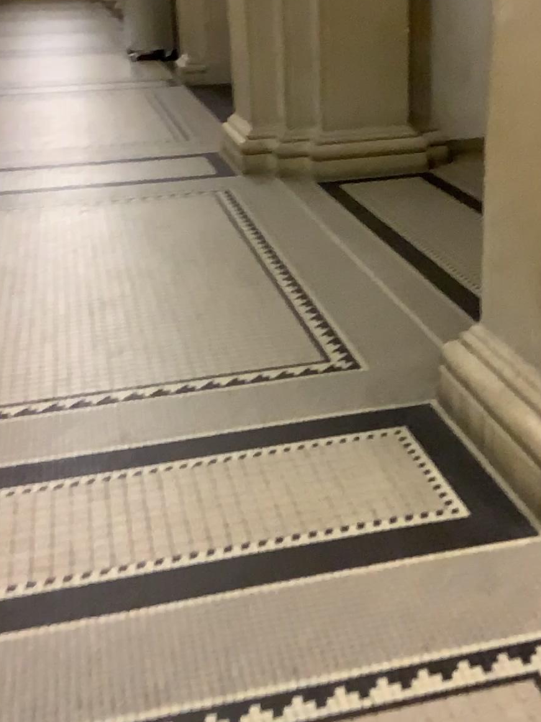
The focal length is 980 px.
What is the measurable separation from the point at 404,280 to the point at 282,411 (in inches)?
47.0

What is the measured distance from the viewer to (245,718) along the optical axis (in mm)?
1824

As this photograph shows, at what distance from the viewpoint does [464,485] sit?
2513mm

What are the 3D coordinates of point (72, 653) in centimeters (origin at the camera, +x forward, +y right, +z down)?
(201, -39, 57)

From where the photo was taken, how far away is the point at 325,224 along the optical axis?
4720 millimetres

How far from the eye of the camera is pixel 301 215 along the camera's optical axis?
16.0 ft

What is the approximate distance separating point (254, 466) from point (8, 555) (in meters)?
0.68

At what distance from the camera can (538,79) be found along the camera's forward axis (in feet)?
7.10

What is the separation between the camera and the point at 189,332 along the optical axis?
359 cm

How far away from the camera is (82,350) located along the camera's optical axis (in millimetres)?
3481

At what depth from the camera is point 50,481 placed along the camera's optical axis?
2656 millimetres

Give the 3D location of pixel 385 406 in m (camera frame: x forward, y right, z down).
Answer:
(2.96, 0.34, 0.14)

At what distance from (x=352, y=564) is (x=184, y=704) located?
532mm

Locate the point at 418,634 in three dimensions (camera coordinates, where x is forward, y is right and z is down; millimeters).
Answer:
(2007, 296, 545)

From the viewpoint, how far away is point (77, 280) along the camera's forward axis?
164 inches
